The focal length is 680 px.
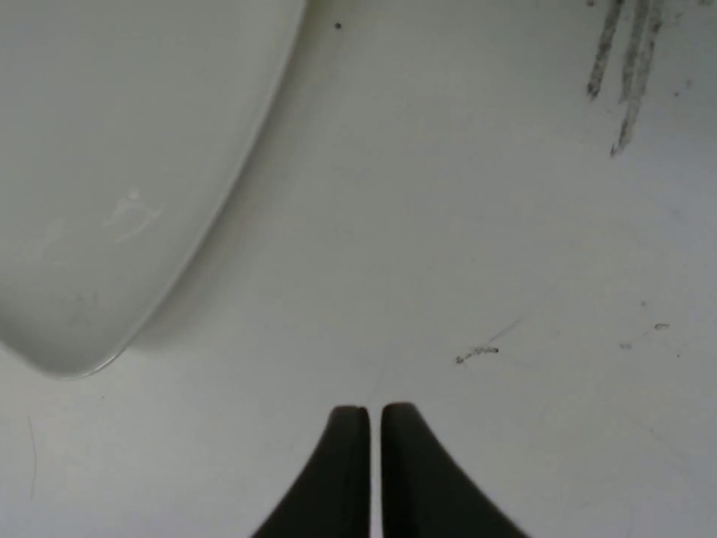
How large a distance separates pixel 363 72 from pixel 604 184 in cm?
10.3

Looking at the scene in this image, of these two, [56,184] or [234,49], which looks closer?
[234,49]

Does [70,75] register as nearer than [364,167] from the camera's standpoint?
No

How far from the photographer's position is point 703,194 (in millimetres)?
236

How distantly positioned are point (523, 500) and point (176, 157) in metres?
0.197

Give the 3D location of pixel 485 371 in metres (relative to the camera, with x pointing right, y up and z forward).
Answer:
(0.048, -0.039, 0.257)

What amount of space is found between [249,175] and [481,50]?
10.6 cm

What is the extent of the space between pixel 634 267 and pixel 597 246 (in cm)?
1.4

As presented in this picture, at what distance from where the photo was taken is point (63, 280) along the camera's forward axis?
12.11 inches

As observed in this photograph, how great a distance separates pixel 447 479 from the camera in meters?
0.089

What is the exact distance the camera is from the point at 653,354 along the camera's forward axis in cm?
24.0

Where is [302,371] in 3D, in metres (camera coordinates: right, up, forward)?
(-0.023, -0.043, 0.279)

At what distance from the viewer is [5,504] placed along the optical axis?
326mm

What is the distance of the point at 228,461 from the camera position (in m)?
0.289

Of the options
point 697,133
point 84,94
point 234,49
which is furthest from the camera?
point 84,94

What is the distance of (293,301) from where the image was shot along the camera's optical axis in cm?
28.1

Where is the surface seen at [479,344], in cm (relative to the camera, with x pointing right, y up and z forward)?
(4.6, -2.9, 25.8)

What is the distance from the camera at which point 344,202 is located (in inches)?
10.83

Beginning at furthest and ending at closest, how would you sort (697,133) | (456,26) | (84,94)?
(84,94), (456,26), (697,133)

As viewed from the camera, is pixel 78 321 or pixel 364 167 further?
pixel 78 321

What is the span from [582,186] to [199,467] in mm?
195

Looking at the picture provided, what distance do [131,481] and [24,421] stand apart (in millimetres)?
65

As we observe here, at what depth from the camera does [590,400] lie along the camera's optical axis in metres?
0.246
